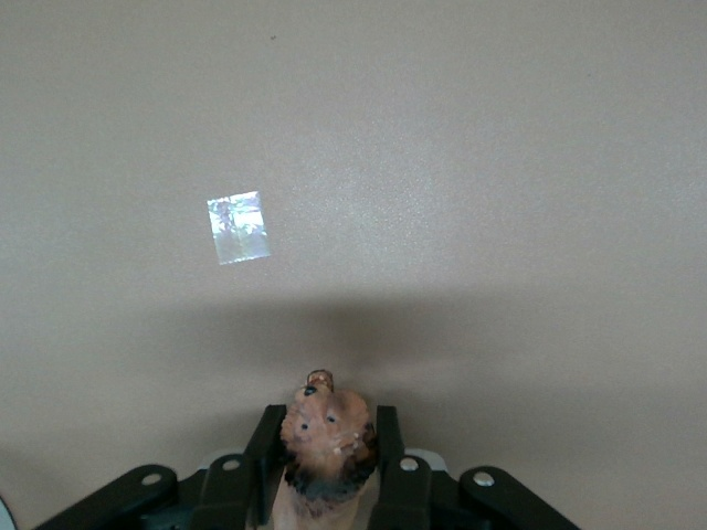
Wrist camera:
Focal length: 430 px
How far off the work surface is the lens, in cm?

19.0

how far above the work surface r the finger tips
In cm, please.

2.8

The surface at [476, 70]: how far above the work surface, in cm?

0.0

